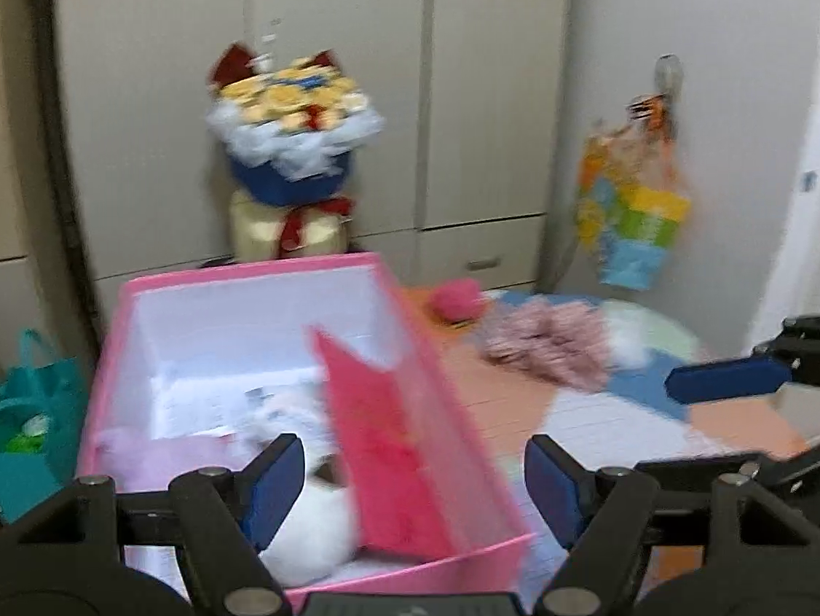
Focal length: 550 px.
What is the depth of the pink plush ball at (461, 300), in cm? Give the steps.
Real span ~ 5.6 cm
Edges: (433, 312), (481, 292)
Span in pixels = sqrt((481 - 433)**2 + (312 - 292)**2) = 52 px
Distance from the camera = focal length * real span / span in pixels = 550 * 5.6 / 52 = 59.2 cm
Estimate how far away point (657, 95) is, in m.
0.893
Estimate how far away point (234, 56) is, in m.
0.746
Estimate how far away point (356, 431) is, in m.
0.328
